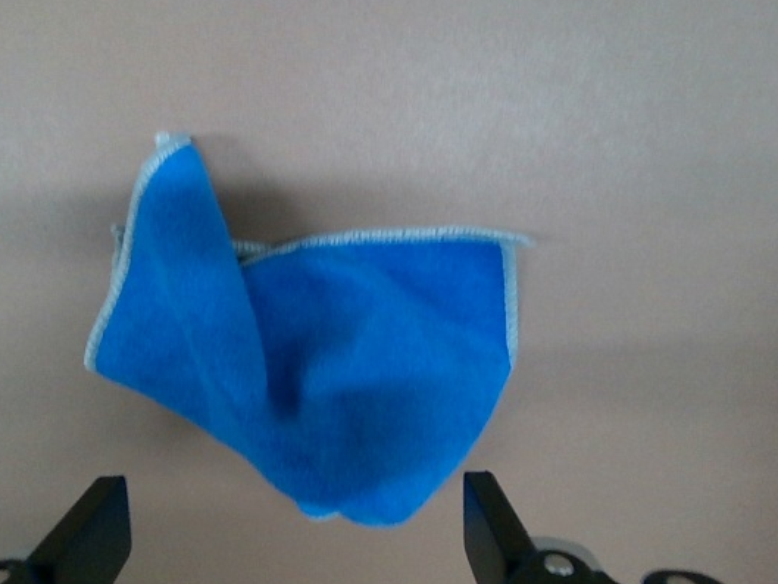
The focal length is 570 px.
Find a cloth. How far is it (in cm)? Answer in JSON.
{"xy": [347, 359], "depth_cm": 23.7}
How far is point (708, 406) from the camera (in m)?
0.264
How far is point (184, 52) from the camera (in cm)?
24.7
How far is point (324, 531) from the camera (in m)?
0.287
